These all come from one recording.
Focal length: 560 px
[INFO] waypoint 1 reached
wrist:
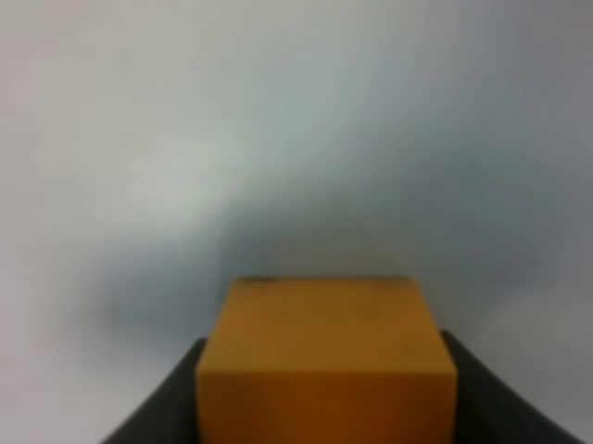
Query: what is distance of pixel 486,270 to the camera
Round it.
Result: 5 inches
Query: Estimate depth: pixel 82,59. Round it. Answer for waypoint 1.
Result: 4 inches
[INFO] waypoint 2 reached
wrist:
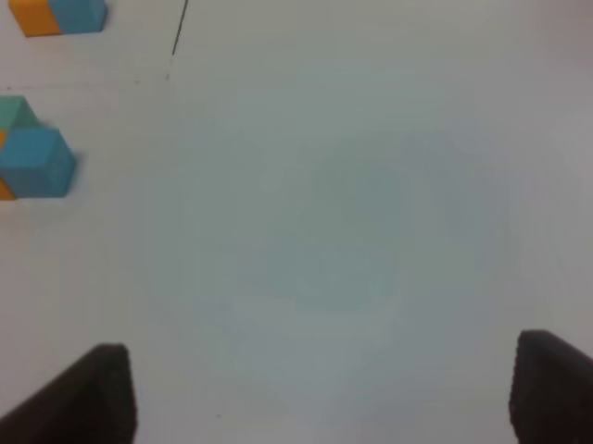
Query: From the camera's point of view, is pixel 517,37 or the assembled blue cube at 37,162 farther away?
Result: Pixel 517,37
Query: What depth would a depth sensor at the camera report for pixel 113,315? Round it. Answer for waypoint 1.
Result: 5 inches
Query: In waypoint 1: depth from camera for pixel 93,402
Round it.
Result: 5 inches
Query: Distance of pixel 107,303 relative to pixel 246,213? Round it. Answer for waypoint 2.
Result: 5 inches
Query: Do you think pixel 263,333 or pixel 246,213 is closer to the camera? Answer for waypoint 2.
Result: Pixel 263,333
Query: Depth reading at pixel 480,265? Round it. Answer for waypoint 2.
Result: 16 inches
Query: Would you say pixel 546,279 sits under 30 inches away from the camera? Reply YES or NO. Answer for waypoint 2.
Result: YES
